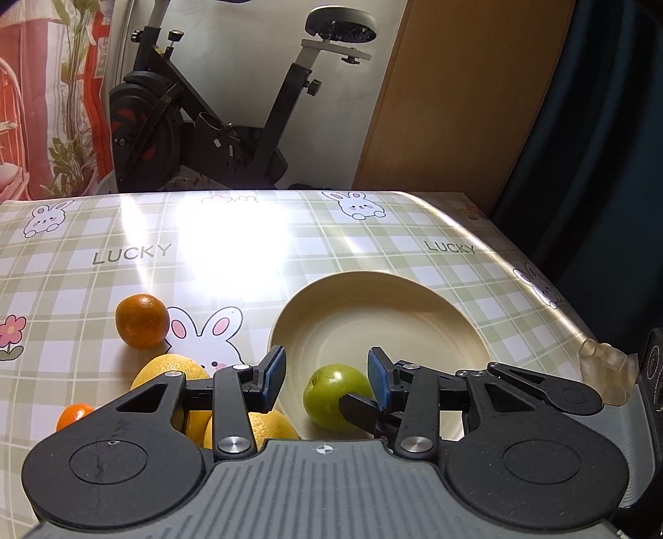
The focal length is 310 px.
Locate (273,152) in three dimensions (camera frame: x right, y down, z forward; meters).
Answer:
(-0.169, -0.405, 0.918)

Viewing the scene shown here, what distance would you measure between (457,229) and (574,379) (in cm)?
28.9

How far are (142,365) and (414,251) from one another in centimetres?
32.6

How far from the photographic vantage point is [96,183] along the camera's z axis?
2.594 ft

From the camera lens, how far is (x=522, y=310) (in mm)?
345

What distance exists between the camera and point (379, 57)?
0.914 metres

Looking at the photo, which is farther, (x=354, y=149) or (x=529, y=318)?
(x=354, y=149)

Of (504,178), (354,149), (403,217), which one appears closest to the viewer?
(403,217)

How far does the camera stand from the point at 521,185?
52.0 centimetres

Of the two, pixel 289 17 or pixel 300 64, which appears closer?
pixel 300 64

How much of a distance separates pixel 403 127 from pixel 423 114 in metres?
0.048

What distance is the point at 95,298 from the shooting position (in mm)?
227

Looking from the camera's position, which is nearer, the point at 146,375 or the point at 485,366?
the point at 146,375

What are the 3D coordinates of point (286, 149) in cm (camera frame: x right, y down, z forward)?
(-16.9, -54.6, 120.9)

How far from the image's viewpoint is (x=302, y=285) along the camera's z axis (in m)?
0.300

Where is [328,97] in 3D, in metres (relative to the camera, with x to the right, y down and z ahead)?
(0.008, -0.706, 1.050)

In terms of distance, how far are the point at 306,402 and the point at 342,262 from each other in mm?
184

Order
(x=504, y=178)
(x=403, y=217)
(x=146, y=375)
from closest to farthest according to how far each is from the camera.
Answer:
(x=146, y=375)
(x=403, y=217)
(x=504, y=178)

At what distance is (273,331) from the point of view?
0.723 feet

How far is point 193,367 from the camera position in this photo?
16.5cm

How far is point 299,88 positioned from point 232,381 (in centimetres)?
88.7

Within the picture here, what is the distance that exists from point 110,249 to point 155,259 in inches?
2.40

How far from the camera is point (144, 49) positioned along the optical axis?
0.684 m
